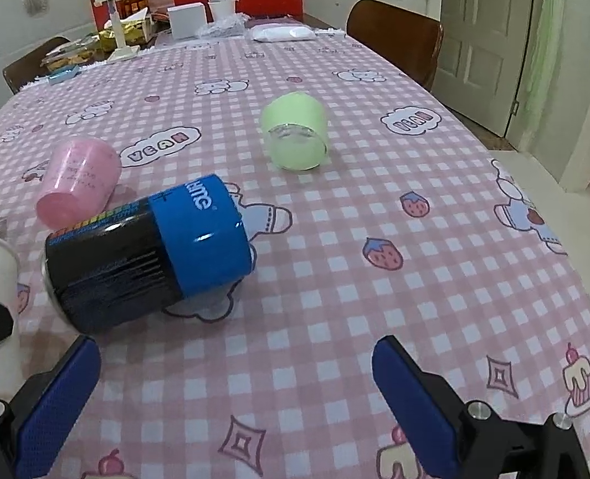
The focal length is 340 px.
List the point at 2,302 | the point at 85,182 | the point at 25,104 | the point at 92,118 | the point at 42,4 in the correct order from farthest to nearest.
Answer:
the point at 42,4 → the point at 25,104 → the point at 92,118 → the point at 85,182 → the point at 2,302

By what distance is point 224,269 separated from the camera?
18.0 centimetres

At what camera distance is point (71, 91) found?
1.690 ft

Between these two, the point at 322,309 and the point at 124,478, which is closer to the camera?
the point at 124,478

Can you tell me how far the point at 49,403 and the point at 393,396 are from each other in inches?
4.03

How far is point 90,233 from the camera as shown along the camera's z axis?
0.506 feet

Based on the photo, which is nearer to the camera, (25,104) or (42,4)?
(25,104)

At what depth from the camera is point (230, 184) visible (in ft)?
0.948

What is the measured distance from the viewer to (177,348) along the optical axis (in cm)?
18.2

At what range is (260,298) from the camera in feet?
0.686

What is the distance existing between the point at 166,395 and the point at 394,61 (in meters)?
0.804

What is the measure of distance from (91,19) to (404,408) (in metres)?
1.430

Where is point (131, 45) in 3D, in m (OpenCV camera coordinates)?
(-0.406, -0.519, 0.718)

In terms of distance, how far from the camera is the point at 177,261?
0.540 feet

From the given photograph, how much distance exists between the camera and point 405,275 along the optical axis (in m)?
0.224

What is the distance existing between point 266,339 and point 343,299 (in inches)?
2.13

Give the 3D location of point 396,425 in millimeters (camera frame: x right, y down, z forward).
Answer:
(57, 95, 155)
